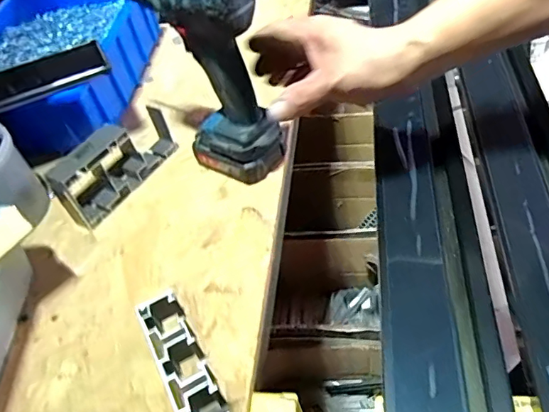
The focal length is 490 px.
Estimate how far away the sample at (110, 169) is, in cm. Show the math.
Endpoints: (61, 204), (166, 122)
True size ≈ 14.7 cm
Size in the image = √((166 - 61)² + (204 - 122)²) = 133 px
Depth = focal length · true size / size in the image = 490 · 14.7 / 133 = 54.2 cm
